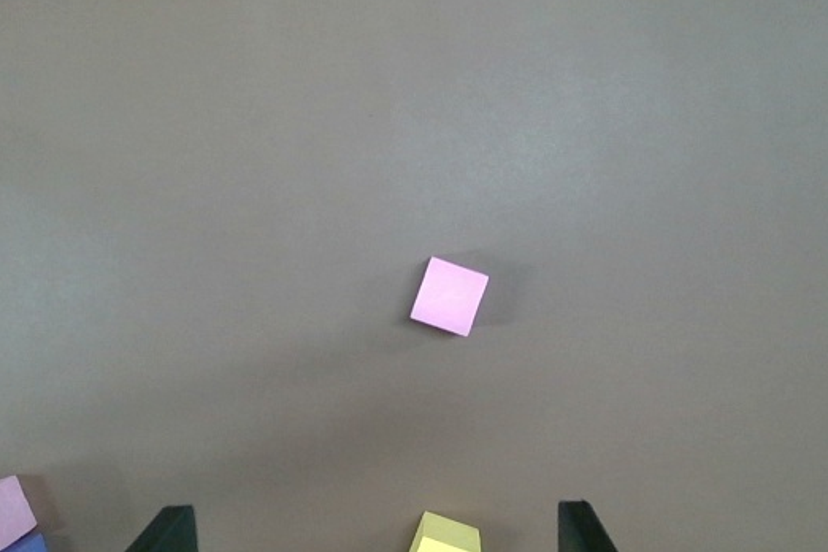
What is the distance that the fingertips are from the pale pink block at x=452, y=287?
About 43.4 centimeters
